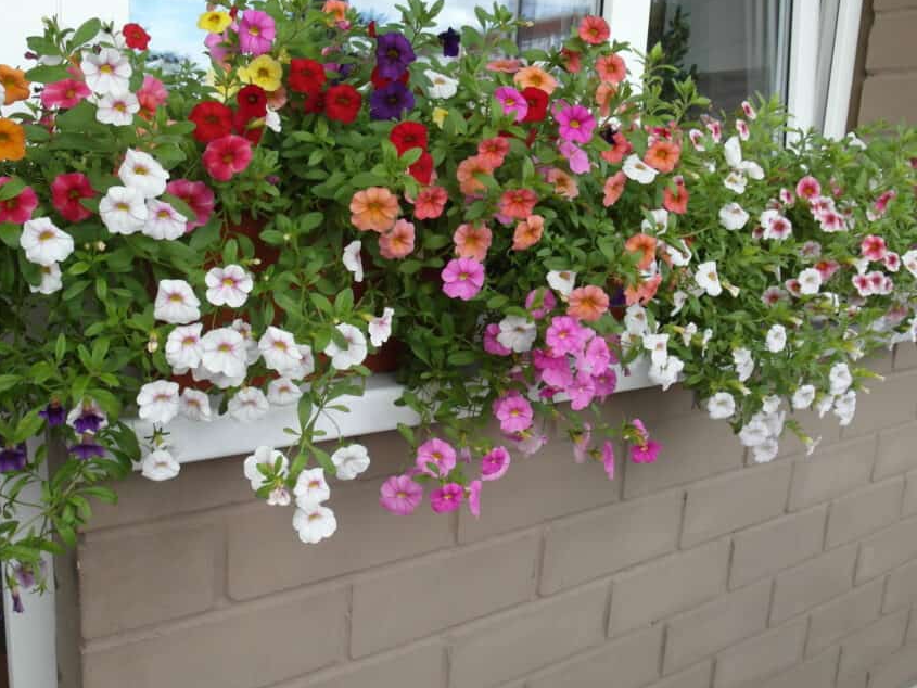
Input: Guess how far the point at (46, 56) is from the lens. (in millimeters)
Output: About 724 mm.
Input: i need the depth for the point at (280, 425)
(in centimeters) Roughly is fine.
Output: 80 cm from the camera.
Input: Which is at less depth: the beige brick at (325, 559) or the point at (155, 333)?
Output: The point at (155, 333) sits closer.
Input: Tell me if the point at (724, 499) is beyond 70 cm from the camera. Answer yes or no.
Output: Yes
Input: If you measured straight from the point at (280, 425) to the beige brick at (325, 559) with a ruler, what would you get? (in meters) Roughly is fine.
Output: That's roughly 0.13 m.
